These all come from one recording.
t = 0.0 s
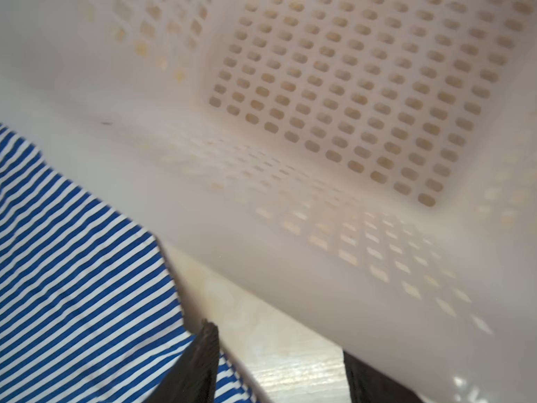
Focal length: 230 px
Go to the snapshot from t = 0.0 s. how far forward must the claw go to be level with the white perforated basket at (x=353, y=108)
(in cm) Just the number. 10.4
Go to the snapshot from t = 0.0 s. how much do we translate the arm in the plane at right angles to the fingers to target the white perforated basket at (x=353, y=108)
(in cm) right: 5.1 and up: 6.8
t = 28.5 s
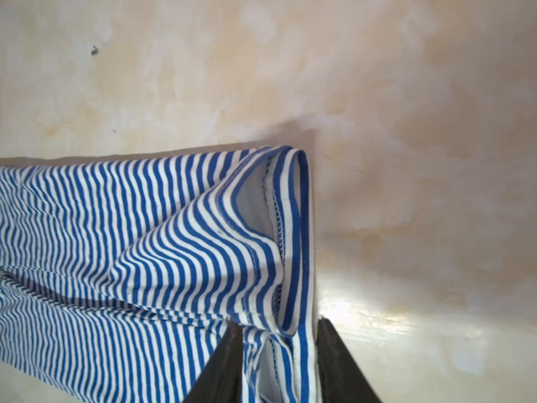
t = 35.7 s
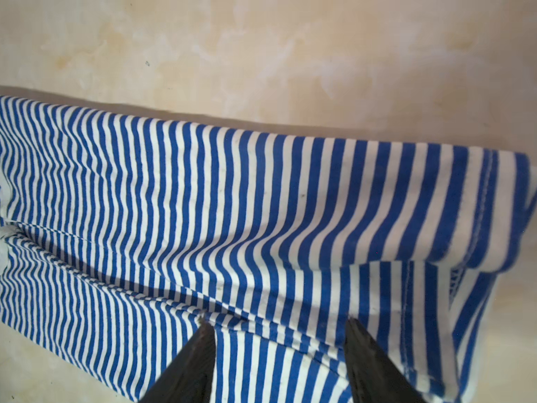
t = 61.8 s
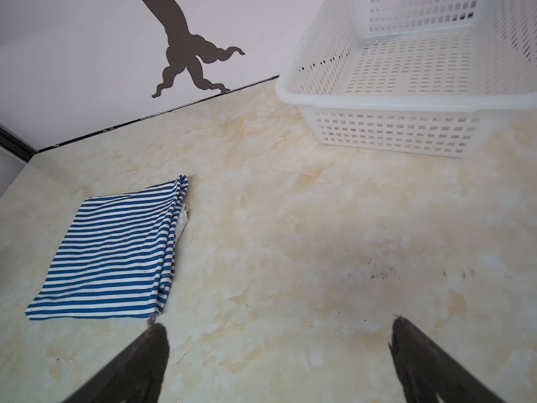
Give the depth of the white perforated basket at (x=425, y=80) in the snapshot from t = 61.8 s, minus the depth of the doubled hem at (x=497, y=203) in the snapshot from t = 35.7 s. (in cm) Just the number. 27.8
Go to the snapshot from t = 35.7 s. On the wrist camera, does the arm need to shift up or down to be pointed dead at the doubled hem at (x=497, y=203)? up
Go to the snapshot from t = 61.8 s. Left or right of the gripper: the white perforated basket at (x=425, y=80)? right
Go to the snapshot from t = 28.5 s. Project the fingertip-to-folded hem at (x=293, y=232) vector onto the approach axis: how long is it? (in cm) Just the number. 4.2
